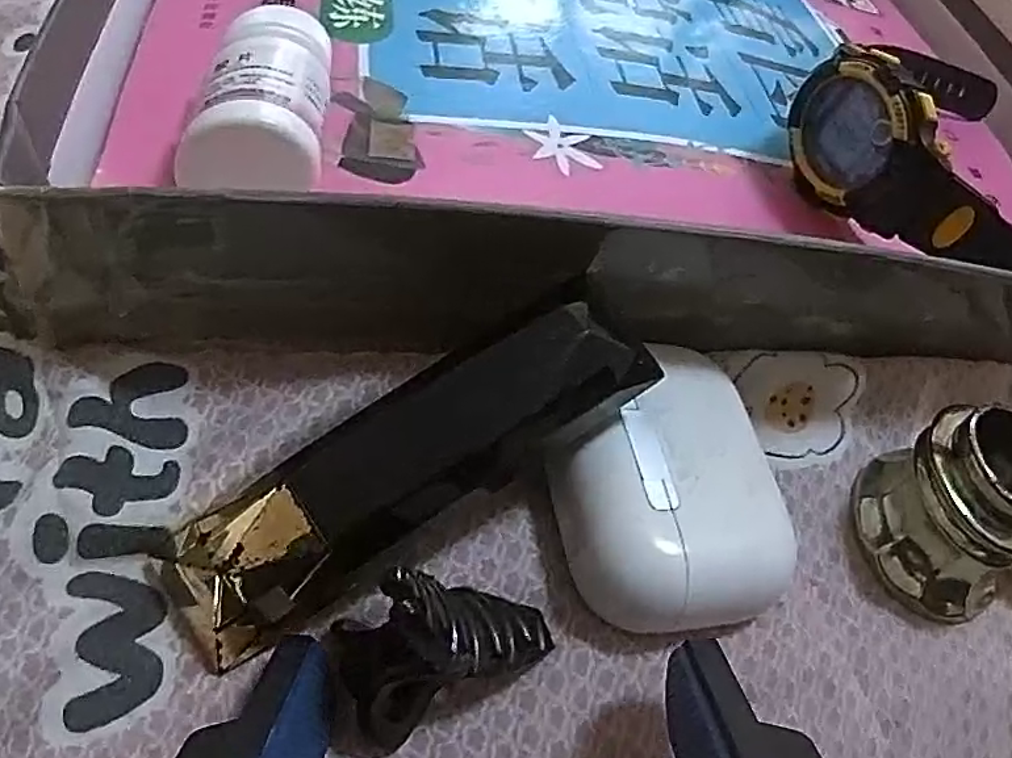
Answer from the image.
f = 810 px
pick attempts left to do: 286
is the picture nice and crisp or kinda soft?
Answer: it's kinda soft, with fine details like the small print on the bottle looking blurry.
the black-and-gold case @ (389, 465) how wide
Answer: 19 millimeters
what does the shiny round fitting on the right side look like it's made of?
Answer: it looks like it's made of metal.
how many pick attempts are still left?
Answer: there are 286 pick attempts left.
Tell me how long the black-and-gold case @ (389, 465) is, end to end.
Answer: 82 millimeters
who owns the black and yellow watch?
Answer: can't tell from the photo
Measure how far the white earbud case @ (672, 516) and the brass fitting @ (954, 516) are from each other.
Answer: 60 millimeters
